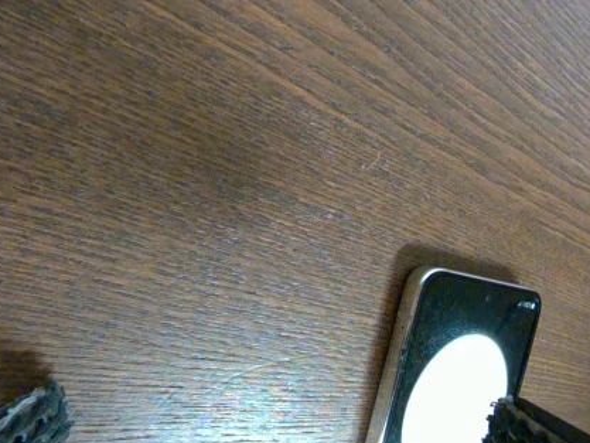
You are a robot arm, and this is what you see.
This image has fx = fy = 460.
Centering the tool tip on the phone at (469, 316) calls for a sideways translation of 64 mm to the right.
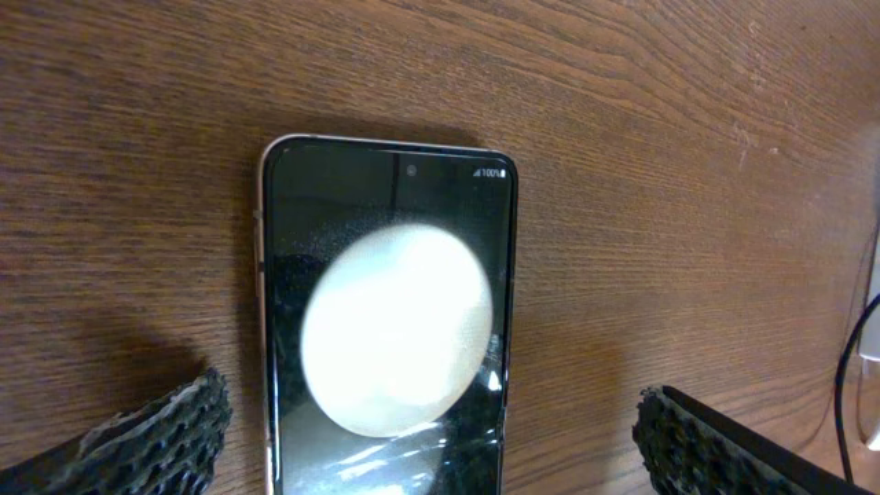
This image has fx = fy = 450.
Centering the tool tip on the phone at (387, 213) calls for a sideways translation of 12 mm to the left.
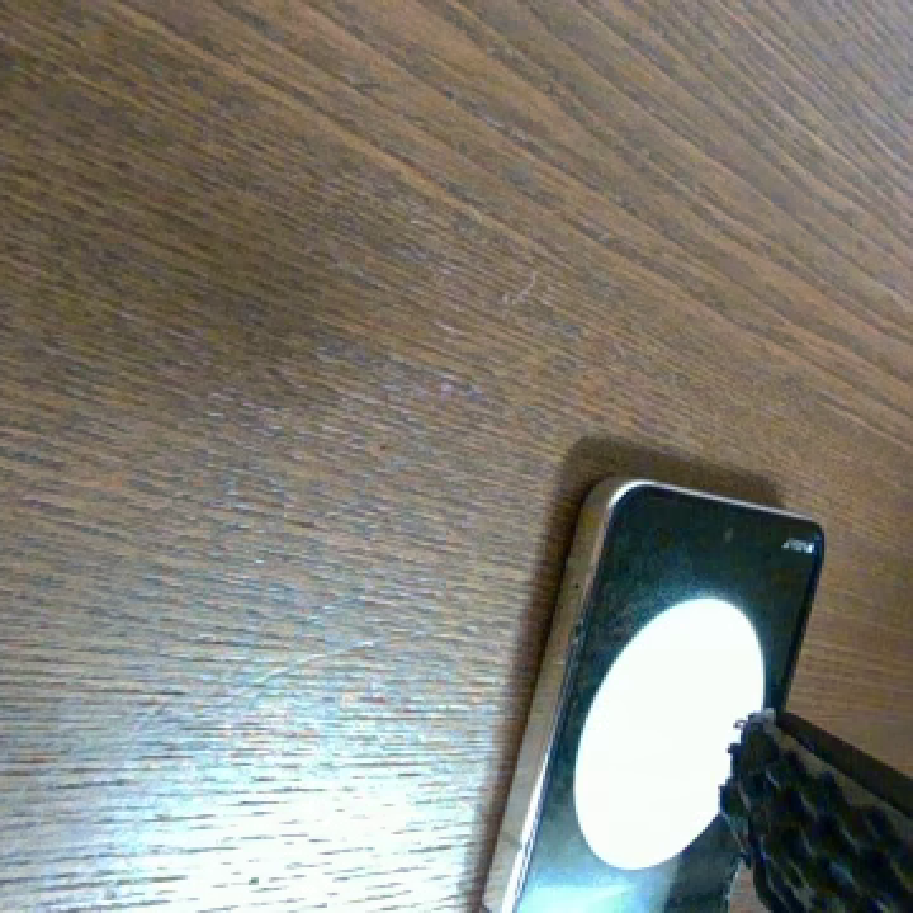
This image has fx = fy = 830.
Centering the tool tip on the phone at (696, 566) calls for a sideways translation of 64 mm to the right.
